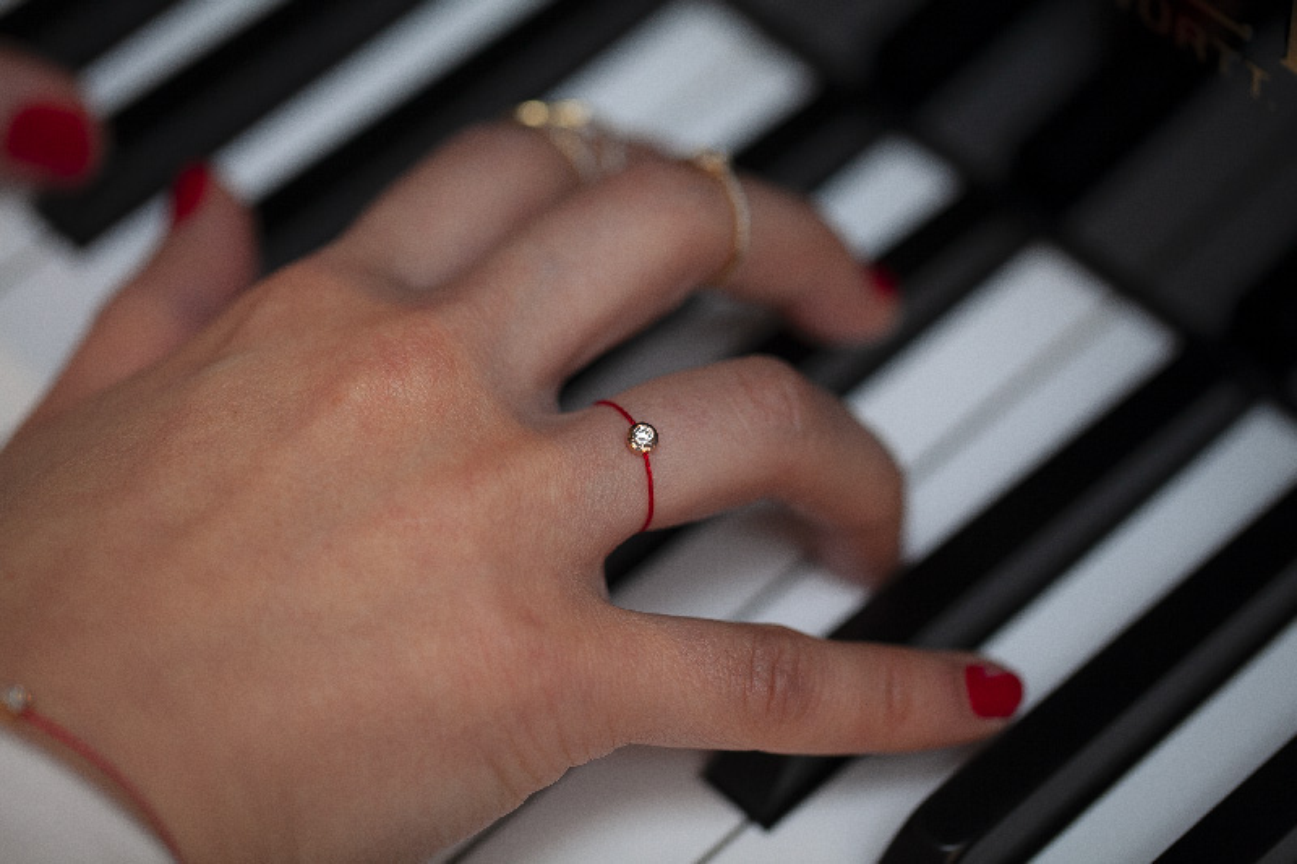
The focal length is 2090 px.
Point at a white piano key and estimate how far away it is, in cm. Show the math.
Pixel: (814, 595)
Edges: (488, 858), (1062, 260)
Size in pixels = sqrt((1062 - 488)**2 + (858 - 260)**2) = 829 px
True size ~ 12.0 cm
Depth = focal length * true size / size in pixels = 2090 * 12.0 / 829 = 30.3 cm
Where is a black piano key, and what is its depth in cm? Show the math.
Pixel: (1014, 550)
Edges: (731, 798), (1213, 375)
Size in pixels = sqrt((1213 - 731)**2 + (798 - 375)**2) = 641 px
True size ~ 9.1 cm
Depth = focal length * true size / size in pixels = 2090 * 9.1 / 641 = 29.7 cm
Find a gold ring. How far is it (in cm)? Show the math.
Pixel: (736, 208)
Edges: (717, 151), (733, 273)
Size in pixels = sqrt((733 - 717)**2 + (273 - 151)**2) = 123 px
True size ~ 1.8 cm
Depth = focal length * true size / size in pixels = 2090 * 1.8 / 123 = 30.6 cm
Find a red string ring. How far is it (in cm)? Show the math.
Pixel: (639, 446)
Edges: (615, 402), (652, 522)
Size in pixels = sqrt((652 - 615)**2 + (522 - 402)**2) = 126 px
True size ~ 1.7 cm
Depth = focal length * true size / size in pixels = 2090 * 1.7 / 126 = 28.2 cm
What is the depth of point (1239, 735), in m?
0.282
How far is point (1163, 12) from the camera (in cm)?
27.1
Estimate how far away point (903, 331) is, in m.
0.321
